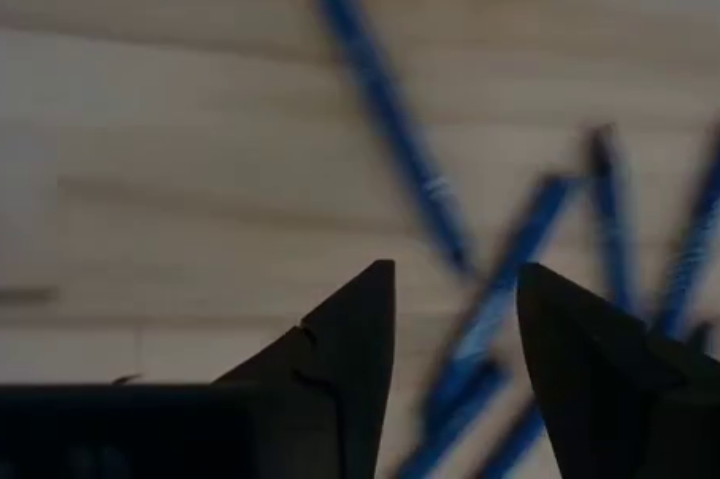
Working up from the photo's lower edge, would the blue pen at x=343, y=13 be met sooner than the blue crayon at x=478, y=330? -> No.
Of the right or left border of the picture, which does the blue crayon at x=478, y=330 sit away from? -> Left.
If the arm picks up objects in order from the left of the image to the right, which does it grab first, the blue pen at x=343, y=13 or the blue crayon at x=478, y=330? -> The blue pen.
